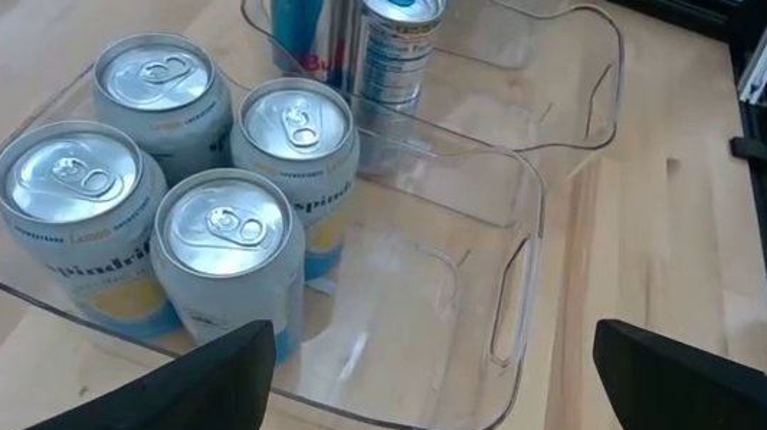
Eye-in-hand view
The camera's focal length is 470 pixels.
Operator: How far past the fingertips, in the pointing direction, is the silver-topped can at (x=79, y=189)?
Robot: 8.5 cm
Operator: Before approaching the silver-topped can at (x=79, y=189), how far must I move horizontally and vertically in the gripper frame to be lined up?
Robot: left by 13.4 cm / up by 2.0 cm
